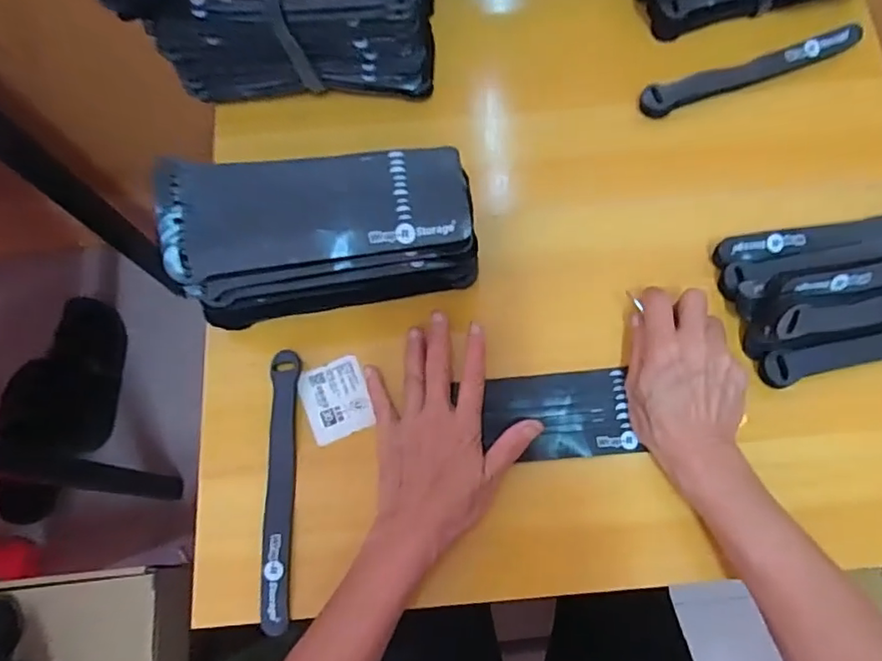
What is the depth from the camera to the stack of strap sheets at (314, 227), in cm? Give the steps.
Opposite edges: (160, 248), (475, 233)
Physical size across the view ≈ 22.8 cm
Size in pixels = √((475 - 160)² + (248 - 233)²) = 315 px
Focal length ≈ 580 px
Depth = focal length · physical size / size in pixels = 580 · 22.8 / 315 = 42.0 cm
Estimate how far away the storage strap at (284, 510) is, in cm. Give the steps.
Opposite edges: (286, 350), (273, 637)
Physical size across the view ≈ 20.6 cm
Size in pixels = √((286 - 273)² + (637 - 350)²) = 287 px
Depth = focal length · physical size / size in pixels = 580 · 20.6 / 287 = 41.6 cm
